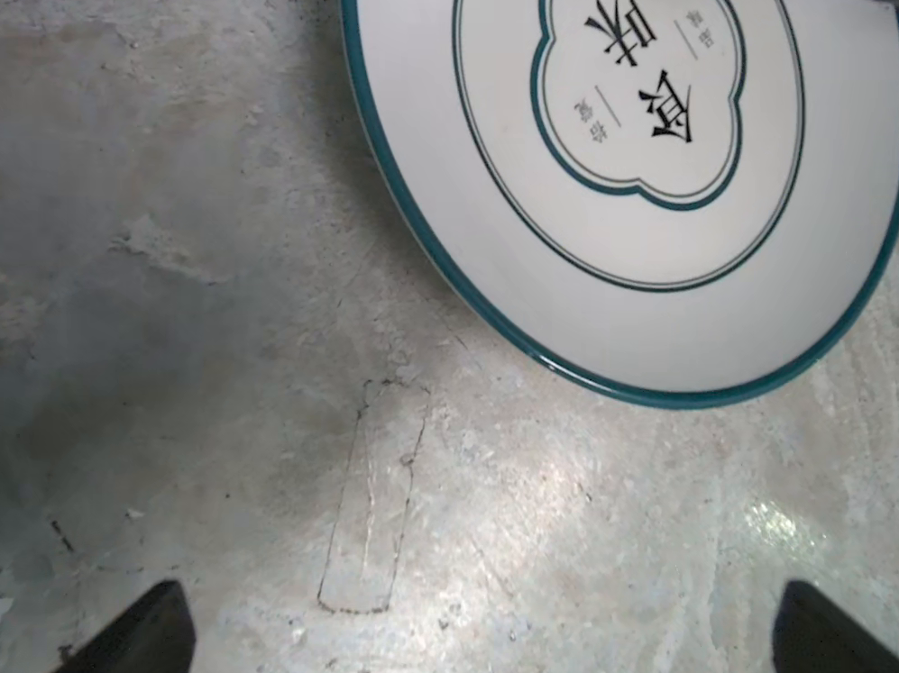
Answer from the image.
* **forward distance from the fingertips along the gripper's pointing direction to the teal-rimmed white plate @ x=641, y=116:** 13 centimeters
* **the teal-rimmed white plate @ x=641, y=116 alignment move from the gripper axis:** 5 centimeters to the right; 4 centimeters up
